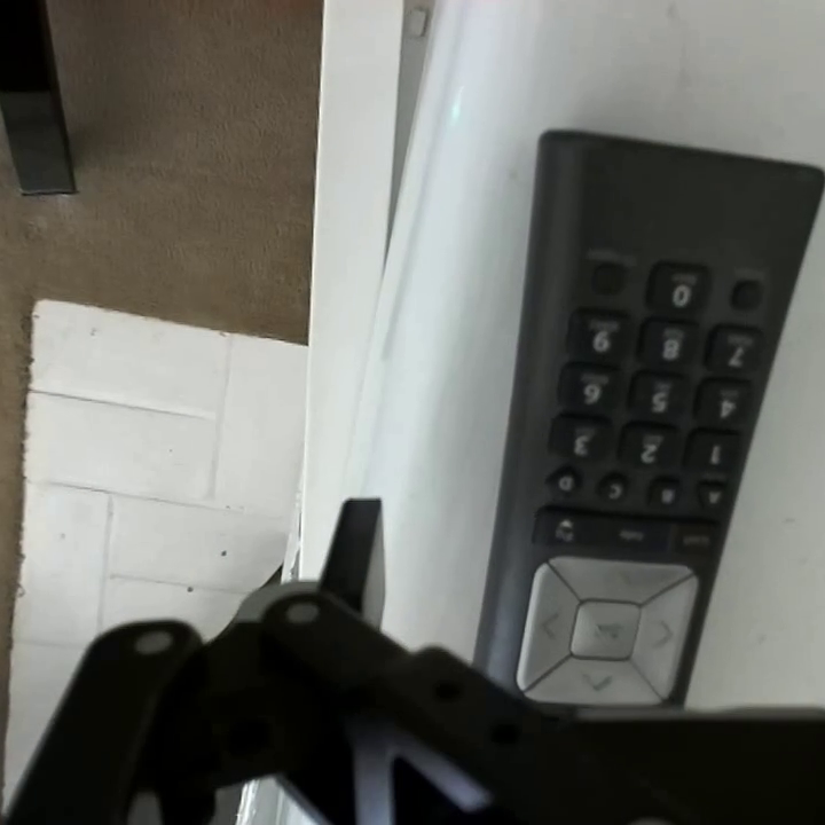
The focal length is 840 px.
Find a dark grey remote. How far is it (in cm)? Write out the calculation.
Position in the image: (670, 227)
Endpoints: (511, 410), (749, 444)
Span in the image = √((749 − 511)² + (444 − 410)²) = 240 px
Actual span ≈ 4.6 cm
Depth = focal length × actual span ÷ span in the image = 840 × 4.6 ÷ 240 = 16.1 cm
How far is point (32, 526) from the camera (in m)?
1.48
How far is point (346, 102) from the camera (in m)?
0.30
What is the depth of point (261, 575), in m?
1.56
